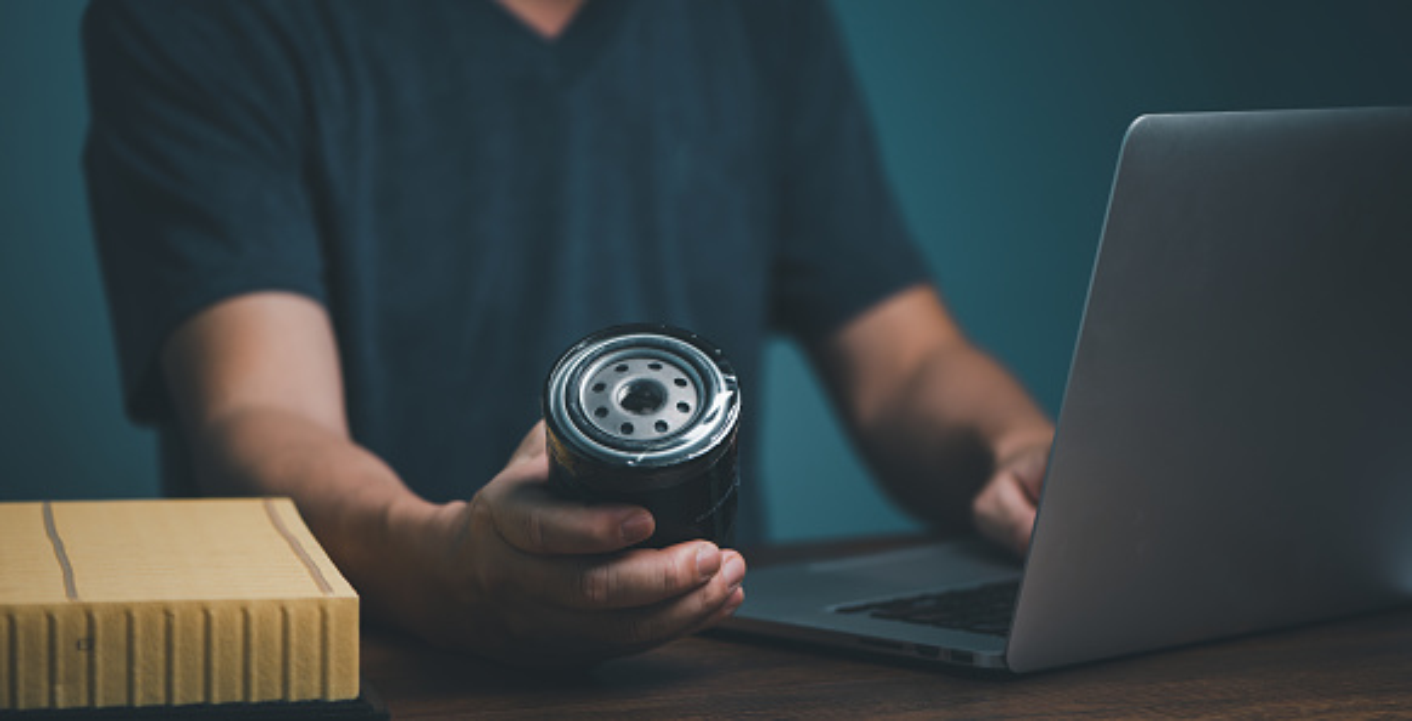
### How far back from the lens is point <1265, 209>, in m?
0.972 metres

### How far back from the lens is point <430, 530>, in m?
1.027 metres

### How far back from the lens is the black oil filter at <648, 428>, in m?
0.898 metres

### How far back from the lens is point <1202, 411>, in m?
0.997 metres

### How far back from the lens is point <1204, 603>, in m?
1.049 metres

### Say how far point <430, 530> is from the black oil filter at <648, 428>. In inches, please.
6.6 inches

